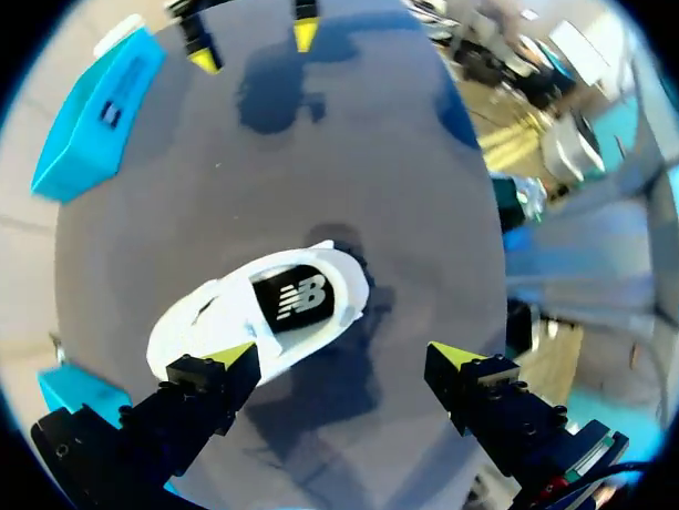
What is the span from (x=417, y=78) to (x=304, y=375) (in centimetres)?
49.4

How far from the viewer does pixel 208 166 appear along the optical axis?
0.904 feet

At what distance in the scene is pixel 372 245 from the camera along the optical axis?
276mm

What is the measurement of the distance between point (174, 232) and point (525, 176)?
1.812 metres

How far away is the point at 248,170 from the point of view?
0.911 feet

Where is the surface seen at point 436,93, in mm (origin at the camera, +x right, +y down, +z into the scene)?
(166, -278, 307)

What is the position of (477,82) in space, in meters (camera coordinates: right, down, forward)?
(1.074, -1.357, 1.218)

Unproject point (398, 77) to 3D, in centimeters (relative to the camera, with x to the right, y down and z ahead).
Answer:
(9.8, -30.5, 30.7)

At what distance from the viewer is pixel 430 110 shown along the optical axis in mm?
302

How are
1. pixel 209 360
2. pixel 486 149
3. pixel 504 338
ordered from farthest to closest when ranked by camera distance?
pixel 486 149 → pixel 504 338 → pixel 209 360

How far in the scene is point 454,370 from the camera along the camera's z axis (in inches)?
2.91

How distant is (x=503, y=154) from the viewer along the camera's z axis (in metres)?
1.159

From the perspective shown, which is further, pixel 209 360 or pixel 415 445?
pixel 415 445

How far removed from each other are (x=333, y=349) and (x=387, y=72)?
17.18 inches

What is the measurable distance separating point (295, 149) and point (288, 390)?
12.22 inches

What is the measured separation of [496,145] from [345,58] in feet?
4.548

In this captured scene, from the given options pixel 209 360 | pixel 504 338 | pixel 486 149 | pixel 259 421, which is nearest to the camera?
pixel 209 360

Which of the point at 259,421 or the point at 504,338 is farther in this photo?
the point at 504,338

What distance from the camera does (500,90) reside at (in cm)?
112.0

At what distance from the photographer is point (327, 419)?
0.824 feet

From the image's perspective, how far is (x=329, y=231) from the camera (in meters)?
0.275

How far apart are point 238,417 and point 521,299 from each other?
2.610 feet
